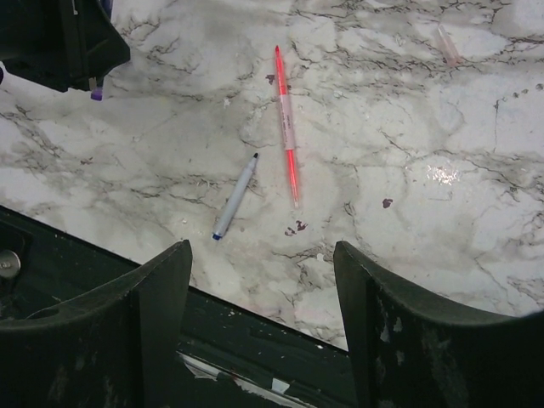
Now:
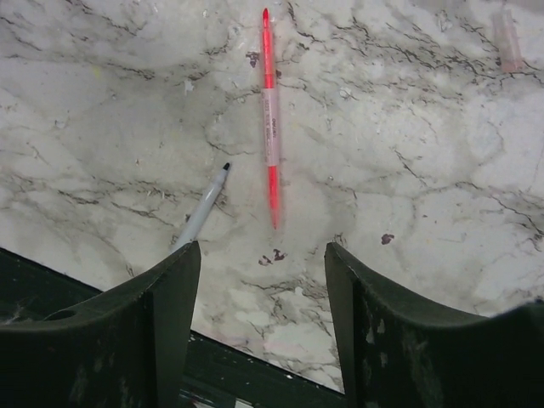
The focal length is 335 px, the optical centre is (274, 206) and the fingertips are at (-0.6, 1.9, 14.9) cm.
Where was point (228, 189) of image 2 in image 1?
[257, 174]
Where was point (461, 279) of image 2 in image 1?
[457, 233]
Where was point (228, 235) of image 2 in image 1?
[259, 212]
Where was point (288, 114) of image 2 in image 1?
[298, 113]
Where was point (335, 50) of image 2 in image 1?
[327, 67]
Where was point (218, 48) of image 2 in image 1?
[246, 75]
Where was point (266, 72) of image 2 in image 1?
[280, 85]
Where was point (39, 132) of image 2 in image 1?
[121, 146]
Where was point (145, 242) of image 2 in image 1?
[194, 225]
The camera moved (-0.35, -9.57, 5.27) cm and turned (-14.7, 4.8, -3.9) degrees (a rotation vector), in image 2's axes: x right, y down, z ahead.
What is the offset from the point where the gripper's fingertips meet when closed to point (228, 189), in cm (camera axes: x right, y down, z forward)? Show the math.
Same point in image 1: (257, 174)
Lens distortion: small
Without the rotation = (257, 174) rotated by (14.7, -4.8, 3.9) degrees = (232, 80)
Shift in y = 80 − 189 = -109 px
Pixels from centre = 80 − 206 = -126 px
Depth = (focal length × move down − pixels from centre × move ahead) / shift = (335 × (-9.57) − (-126) × 5.27) / (-109) = (-3205.95 − (-664.02)) / (-109) = -2541.93 / (-109) = 23.3 cm
Right of the camera = (x − centre x) × depth / focal length = (228 − 274) × 23.3 / 335 = -3.2 cm
Down from the camera = (y − centre y) × depth / focal length = (189 − 206) × 23.3 / 335 = -1.2 cm
From the fingertips = (right, down, depth) − fingertips = (-3.2, -1.2, 23.3) − (-0.6, 1.9, 14.9) = (-2.6, -3.1, 8.4) cm
Between the fingers? no
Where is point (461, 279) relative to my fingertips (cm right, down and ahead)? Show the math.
Same point in image 1: (457, 233)
Lens distortion: small
Without the rotation = (457, 233) rotated by (14.7, -4.8, 3.9) degrees = (424, 158)
Shift in y = 158 − 279 = -121 px
Pixels from centre = 158 − 206 = -48 px
Depth = (focal length × move down − pixels from centre × move ahead) / shift = (335 × (-9.57) − (-48) × 5.27) / (-121) = (-3205.95 − (-252.96)) / (-121) = -2952.99 / (-121) = 24.4 cm
Right of the camera = (x − centre x) × depth / focal length = (461 − 274) × 24.4 / 335 = 13.6 cm
Down from the camera = (y − centre y) × depth / focal length = (279 − 206) × 24.4 / 335 = 5.3 cm
From the fingertips = (right, down, depth) − fingertips = (13.6, 5.3, 24.4) − (-0.6, 1.9, 14.9) = (14.2, 3.4, 9.5) cm
Between the fingers? no
